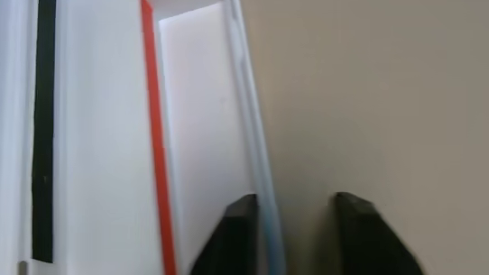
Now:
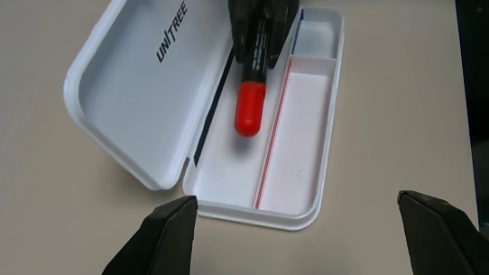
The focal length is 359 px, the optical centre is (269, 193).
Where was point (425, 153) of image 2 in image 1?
out of view
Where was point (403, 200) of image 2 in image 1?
on the gripper
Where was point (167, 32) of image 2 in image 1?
out of view
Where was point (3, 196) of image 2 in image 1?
out of view
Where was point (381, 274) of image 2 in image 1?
out of view
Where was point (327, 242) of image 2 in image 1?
out of view
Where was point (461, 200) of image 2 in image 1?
out of view
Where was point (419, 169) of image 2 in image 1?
out of view
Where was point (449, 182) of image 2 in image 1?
out of view
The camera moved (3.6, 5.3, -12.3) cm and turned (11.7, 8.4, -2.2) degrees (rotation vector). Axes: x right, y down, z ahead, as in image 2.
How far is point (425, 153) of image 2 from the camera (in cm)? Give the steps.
In image 1: out of view, so can't triangulate
Estimated depth ≈ 24.6 cm
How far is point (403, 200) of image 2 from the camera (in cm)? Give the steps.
In image 1: it moves with the camera, so can't triangulate
Estimated depth ≈ 11.8 cm
